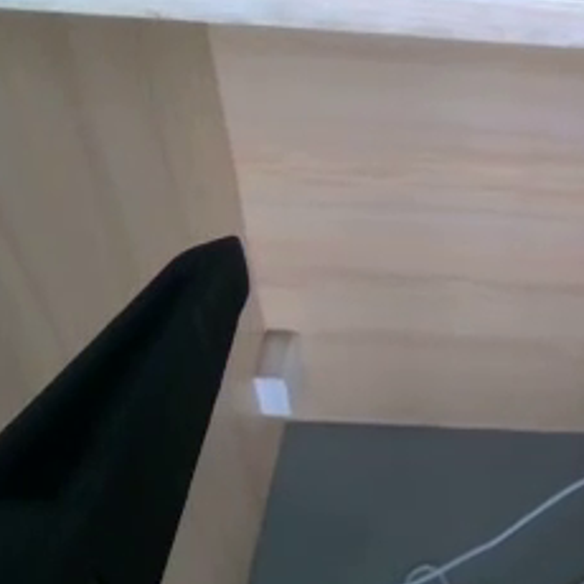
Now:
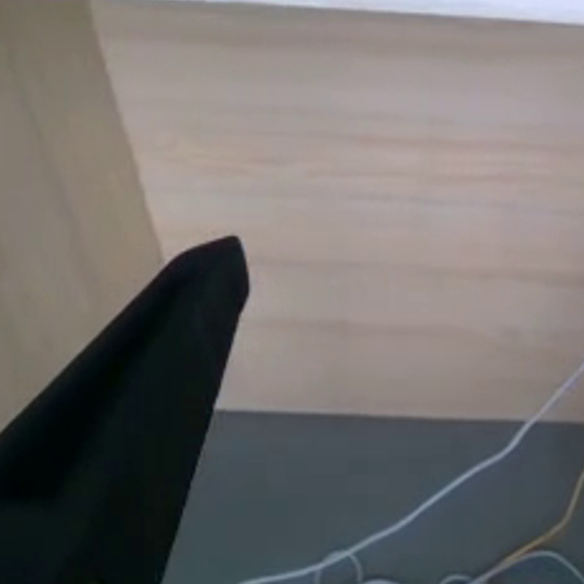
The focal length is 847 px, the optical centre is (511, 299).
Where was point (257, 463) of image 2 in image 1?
[336, 477]
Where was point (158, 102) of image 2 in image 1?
[267, 115]
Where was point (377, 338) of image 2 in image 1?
[462, 352]
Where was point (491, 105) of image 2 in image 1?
out of view
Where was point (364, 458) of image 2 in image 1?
[444, 472]
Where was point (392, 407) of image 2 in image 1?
[469, 420]
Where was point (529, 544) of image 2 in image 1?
out of view
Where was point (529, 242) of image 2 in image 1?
out of view
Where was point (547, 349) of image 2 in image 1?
out of view
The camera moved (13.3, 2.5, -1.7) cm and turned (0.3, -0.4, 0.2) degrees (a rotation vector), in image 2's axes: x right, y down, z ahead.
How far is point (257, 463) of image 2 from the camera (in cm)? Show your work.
In image 1: (336, 477)
Lens distortion: small
Corrected for the turn = (336, 477) rotated by (-0.3, 0.4, -0.2) degrees = (343, 482)
Parallax in x = 343 - 257 = 86 px
Pixels from centre = 343 - 511 = -168 px
Depth = (focal length * move right - pixels from centre * move ahead) / parallax = (847 * 13.3 - (-168) * (-1.7)) / 86 = (11265.1 - 285.6) / 86 = 10979.5 / 86 = 127.7 cm
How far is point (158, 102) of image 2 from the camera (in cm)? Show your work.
In image 1: (267, 115)
Lens distortion: small
Corrected for the turn = (267, 115) rotated by (-0.3, 0.4, -0.2) degrees = (273, 121)
Parallax in x = 273 - 158 = 115 px
Pixels from centre = 273 - 511 = -238 px
Depth = (focal length * move right - pixels from centre * move ahead) / parallax = (847 * 13.3 - (-238) * (-1.7)) / 115 = (11265.1 - 404.6) / 115 = 10860.5 / 115 = 94.4 cm
